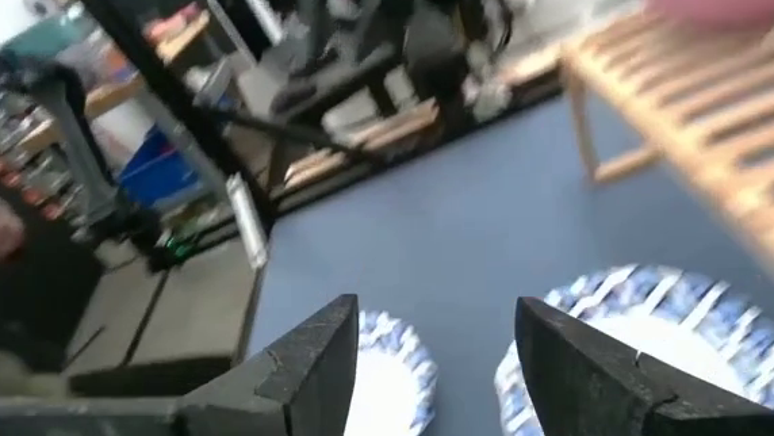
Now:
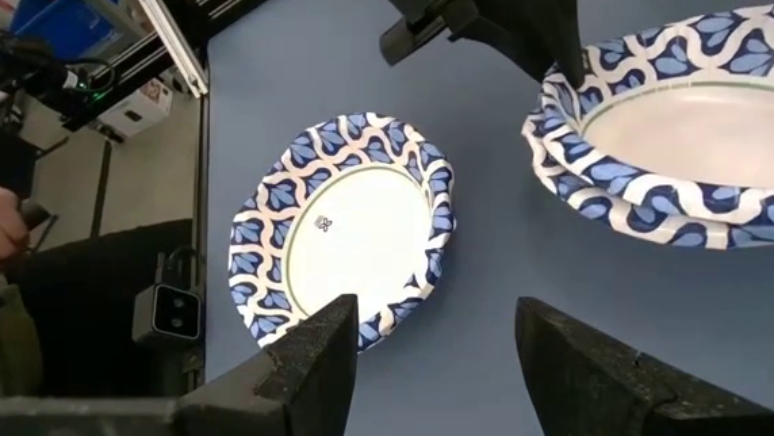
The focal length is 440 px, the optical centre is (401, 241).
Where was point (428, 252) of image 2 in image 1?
out of view
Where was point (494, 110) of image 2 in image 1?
[480, 322]
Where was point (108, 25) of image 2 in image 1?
[197, 176]
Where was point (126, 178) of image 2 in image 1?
[174, 303]
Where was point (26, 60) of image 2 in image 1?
[137, 222]
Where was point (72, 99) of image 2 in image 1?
[159, 252]
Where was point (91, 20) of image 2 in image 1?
[186, 172]
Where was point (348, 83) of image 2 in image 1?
[374, 279]
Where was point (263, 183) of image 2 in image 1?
hidden
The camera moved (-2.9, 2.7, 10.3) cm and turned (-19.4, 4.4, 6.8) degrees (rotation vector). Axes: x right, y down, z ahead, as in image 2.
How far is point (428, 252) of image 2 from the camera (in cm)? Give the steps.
Match in image 1: out of view, so can't triangulate
Depth by eye ≈ 26.9 cm
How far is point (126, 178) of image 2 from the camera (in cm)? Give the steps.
Match in image 1: (174, 303)
Lens distortion: small
Corrected for the turn = (174, 303) rotated by (19.4, -4.4, -6.8) degrees = (130, 182)
Parallax in x = 130 - 126 = 4 px, too small to triangulate
Depth by eye ≈ 285.6 cm
